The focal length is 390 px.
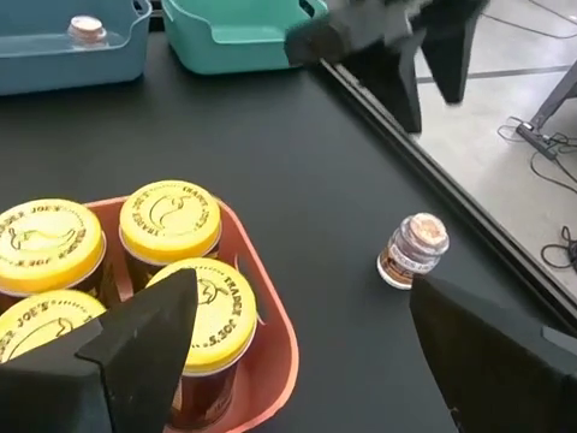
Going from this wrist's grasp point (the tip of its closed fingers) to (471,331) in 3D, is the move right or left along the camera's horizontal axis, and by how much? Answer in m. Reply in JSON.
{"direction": "right", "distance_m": 0.032}

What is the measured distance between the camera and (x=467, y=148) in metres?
2.174

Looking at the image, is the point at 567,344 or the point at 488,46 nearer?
the point at 567,344

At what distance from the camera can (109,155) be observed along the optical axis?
361 mm

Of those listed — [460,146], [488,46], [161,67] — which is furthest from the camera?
[488,46]

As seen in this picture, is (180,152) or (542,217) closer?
(180,152)

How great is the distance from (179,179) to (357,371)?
0.735 ft

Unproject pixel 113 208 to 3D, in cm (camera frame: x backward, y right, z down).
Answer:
(-22.5, -10.3, -0.5)

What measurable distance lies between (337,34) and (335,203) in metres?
0.202

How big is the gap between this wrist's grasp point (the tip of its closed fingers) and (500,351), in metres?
0.050

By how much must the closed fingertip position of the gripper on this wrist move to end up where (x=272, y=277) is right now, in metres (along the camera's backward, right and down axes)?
(-0.201, -0.019, 0.029)

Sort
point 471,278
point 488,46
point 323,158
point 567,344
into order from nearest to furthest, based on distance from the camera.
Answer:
point 567,344
point 471,278
point 323,158
point 488,46

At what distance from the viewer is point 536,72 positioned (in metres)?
3.144

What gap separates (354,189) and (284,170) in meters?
0.074

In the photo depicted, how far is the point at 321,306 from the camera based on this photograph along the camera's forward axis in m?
0.302

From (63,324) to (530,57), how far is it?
161.36 inches

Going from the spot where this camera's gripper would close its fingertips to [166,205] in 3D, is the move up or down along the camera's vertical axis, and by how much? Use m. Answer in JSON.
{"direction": "up", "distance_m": 0.025}

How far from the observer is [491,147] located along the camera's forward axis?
223.5 cm

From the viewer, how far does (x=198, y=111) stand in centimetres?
43.8

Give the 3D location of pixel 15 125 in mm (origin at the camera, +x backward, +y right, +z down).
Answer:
(-362, -265, -88)

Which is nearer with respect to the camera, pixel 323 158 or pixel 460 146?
pixel 323 158

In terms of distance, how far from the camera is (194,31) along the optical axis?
440mm

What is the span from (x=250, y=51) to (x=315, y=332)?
1.172 ft

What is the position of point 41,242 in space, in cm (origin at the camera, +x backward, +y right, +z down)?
(-16.2, -10.7, 1.1)

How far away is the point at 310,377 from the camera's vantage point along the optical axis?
0.860 feet

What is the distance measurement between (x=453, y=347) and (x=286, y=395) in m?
0.106

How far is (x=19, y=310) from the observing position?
0.485 feet
